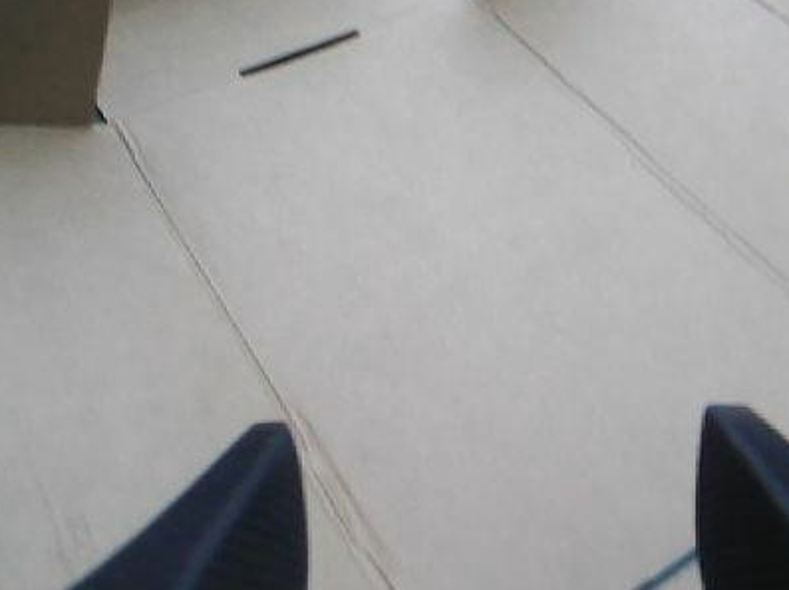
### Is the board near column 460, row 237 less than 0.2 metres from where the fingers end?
no

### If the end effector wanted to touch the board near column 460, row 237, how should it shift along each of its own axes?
left by 0.011 metres, down by 0.065 metres, forward by 0.251 metres

